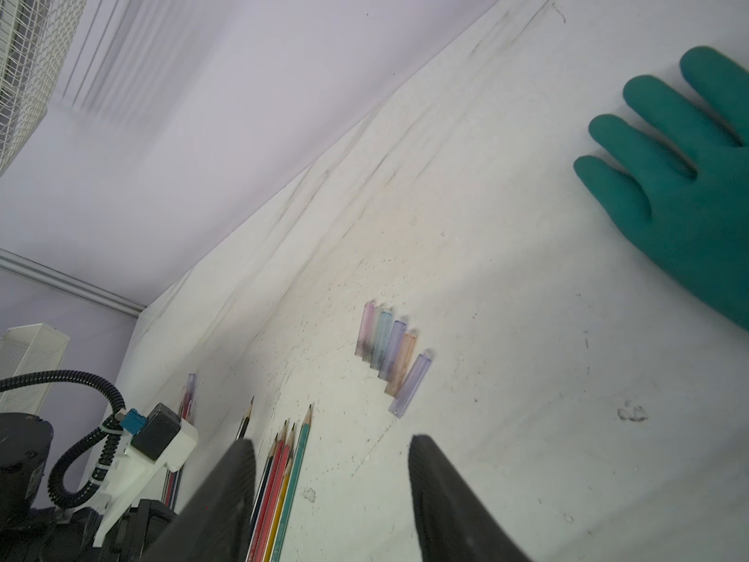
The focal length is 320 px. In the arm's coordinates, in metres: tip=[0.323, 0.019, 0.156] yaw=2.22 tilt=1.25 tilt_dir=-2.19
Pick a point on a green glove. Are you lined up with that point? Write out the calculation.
Green glove: pixel (700, 213)
Where the gripper would land, going straight down: (497, 498)
Error right in the picture ≈ 0.136 m
Error up in the picture ≈ 0.099 m
Picture right, in the arm's axes = (cos(yaw), sin(yaw)) = (cos(2.22), sin(2.22)) = (-0.605, 0.797)
Picture up, in the arm's axes = (-sin(yaw), cos(yaw)) = (-0.797, -0.605)
Move = error right · picture right + error up · picture up = 0.136 · (-0.605, 0.797) + 0.099 · (-0.797, -0.605) = (-0.161, 0.048) m
Goal = tip + move = (0.323, 0.019) + (-0.161, 0.048) = (0.162, 0.067) m
Length of the move = √((-0.161)² + 0.048²) = 0.168 m
Lined up (within 0.02 m)? 0.168 ≥ 0.02, so no
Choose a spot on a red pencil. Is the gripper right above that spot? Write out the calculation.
Red pencil: pixel (275, 463)
Where the gripper would land, going straight down: (497, 498)
Error right in the picture ≈ -0.190 m
Error up in the picture ≈ 0.035 m
Picture right, in the arm's axes = (cos(yaw), sin(yaw)) = (cos(2.22), sin(2.22)) = (-0.605, 0.797)
Picture up, in the arm's axes = (-sin(yaw), cos(yaw)) = (-0.797, -0.605)
Move = error right · picture right + error up · picture up = -0.190 · (-0.605, 0.797) + 0.035 · (-0.797, -0.605) = (0.087, -0.173) m
Goal = tip + move = (0.323, 0.019) + (0.087, -0.173) = (0.410, -0.154) m
Length of the move = √(0.087² + (-0.173)²) = 0.194 m
Lined up (within 0.02 m)? 0.194 ≥ 0.02, so no
